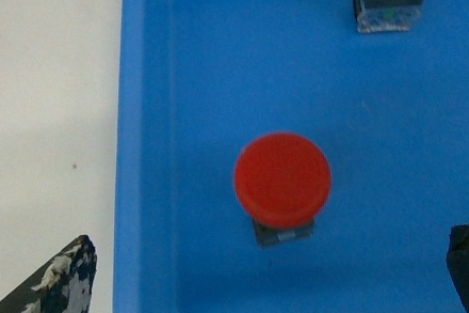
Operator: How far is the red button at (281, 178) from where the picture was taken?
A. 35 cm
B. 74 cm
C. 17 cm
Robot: C. 17 cm
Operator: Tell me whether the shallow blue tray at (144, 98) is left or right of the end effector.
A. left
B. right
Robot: A. left
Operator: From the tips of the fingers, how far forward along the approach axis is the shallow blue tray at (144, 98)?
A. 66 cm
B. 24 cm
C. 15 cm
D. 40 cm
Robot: C. 15 cm
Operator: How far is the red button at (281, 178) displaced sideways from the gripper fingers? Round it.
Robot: 1 cm right
